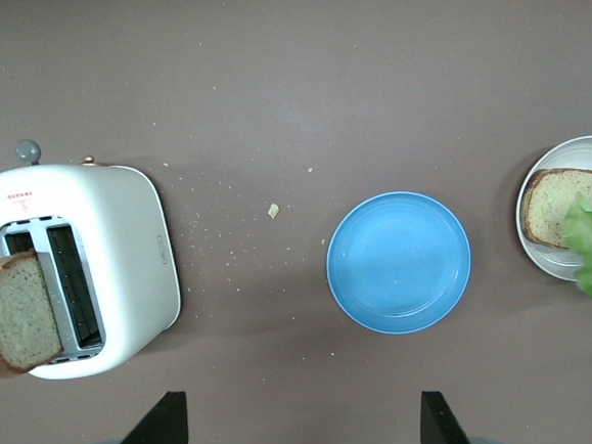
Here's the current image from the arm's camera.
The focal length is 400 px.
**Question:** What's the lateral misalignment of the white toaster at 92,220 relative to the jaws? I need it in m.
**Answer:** left 0.227 m

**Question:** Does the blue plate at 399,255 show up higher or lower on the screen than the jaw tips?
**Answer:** higher

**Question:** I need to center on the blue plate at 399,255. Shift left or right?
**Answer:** right

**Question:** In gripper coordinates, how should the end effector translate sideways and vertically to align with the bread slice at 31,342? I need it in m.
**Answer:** left 0.274 m / down 0.043 m

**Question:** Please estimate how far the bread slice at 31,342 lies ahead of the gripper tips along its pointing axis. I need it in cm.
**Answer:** 20.5 cm

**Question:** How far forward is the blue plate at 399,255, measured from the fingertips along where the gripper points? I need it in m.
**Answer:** 0.400 m

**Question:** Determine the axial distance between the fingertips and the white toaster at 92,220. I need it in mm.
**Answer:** 233 mm

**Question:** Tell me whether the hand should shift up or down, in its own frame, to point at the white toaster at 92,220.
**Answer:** up

